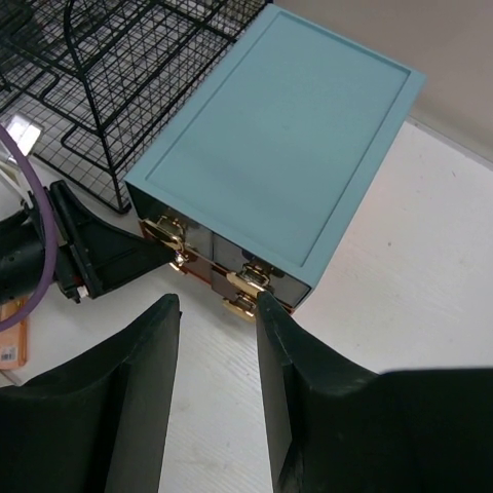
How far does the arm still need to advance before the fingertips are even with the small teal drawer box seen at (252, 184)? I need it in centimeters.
About 15.6 centimeters, forward only.
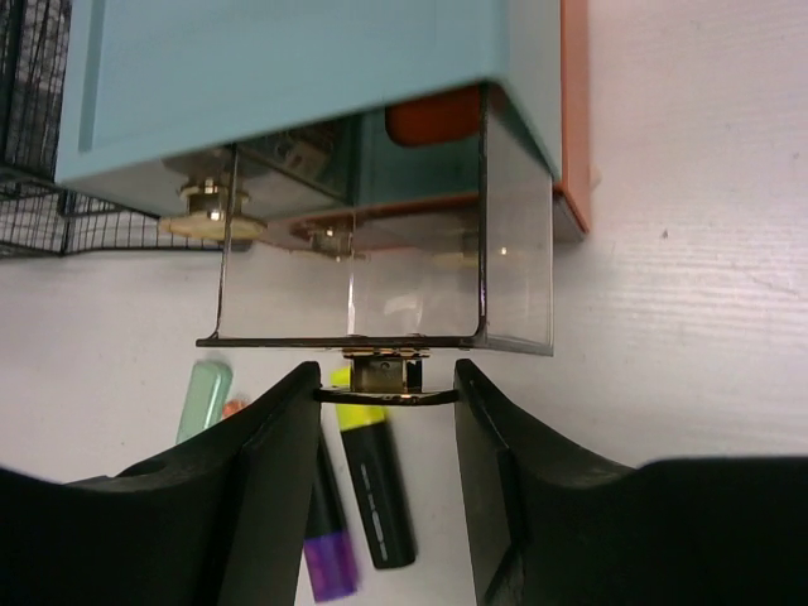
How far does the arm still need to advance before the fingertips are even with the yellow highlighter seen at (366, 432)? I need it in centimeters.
About 3.5 centimeters, forward only.
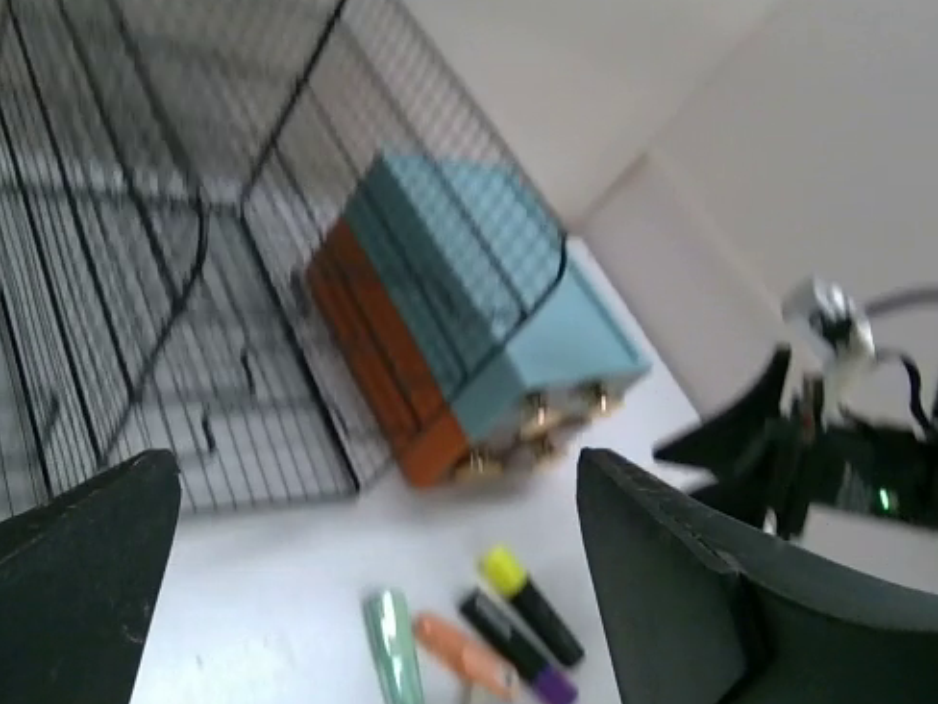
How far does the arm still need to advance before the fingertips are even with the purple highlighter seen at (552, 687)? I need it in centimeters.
About 8.5 centimeters, forward only.
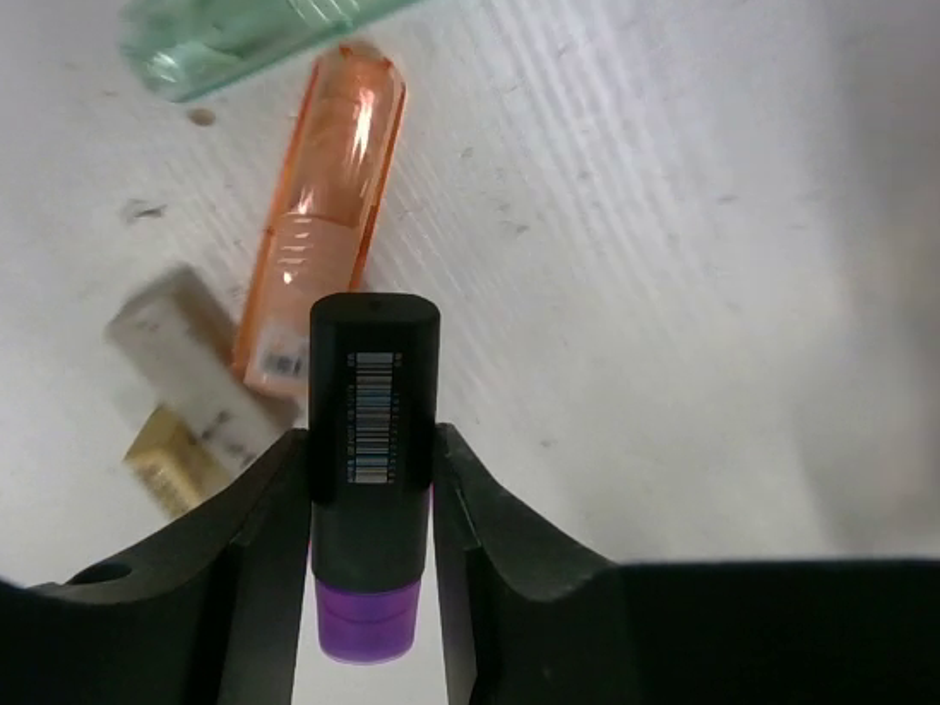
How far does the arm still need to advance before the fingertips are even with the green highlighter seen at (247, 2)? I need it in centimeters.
About 6.3 centimeters, forward only.
